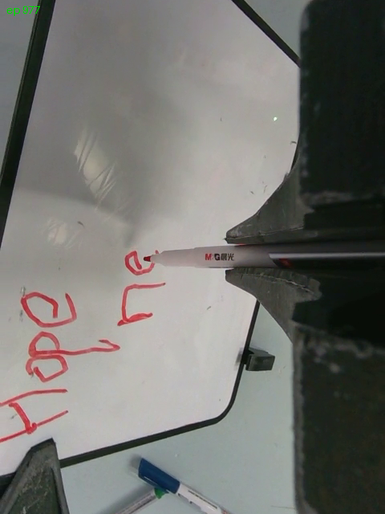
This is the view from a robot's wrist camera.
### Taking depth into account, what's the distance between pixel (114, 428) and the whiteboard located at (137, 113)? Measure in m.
0.193 metres.

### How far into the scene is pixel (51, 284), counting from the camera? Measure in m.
0.177 metres.

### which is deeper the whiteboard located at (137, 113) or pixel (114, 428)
Pixel (114, 428).

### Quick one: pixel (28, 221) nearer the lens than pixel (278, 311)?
No.

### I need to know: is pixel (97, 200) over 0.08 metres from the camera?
Yes.

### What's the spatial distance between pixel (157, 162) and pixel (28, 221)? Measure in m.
0.079 metres.

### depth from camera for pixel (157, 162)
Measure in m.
0.202 metres.

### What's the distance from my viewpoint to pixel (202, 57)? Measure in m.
0.206 metres.

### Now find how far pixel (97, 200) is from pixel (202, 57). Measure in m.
0.110 metres.

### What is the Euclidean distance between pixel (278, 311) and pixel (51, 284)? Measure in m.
0.129 metres.

